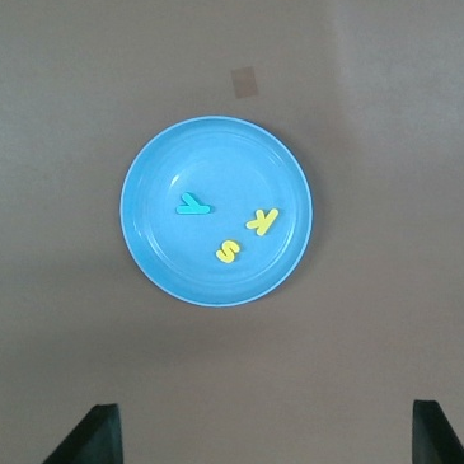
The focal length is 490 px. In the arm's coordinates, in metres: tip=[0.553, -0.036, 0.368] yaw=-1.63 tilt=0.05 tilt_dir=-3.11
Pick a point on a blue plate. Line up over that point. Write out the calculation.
Blue plate: pixel (215, 197)
Where the gripper would land: (289, 236)
Gap right in the picture ≈ -0.078 m
Gap up in the picture ≈ 0.042 m
Picture right, in the arm's axes = (cos(yaw), sin(yaw)) = (cos(-1.63), sin(-1.63)) = (-0.059, -0.998)
Picture up, in the arm's axes = (-sin(yaw), cos(yaw)) = (0.998, -0.059)
Move = gap right × picture right + gap up × picture up = -0.078 × (-0.059, -0.998) + 0.042 × (0.998, -0.059) = (0.047, 0.075) m
Goal = tip + move = (0.553, -0.036) + (0.047, 0.075) = (0.600, 0.039) m
Length of the move = √(0.047² + 0.075²) = 0.089 m
Lined up already (within 0.02 m)? 0.089 ≥ 0.02, so no
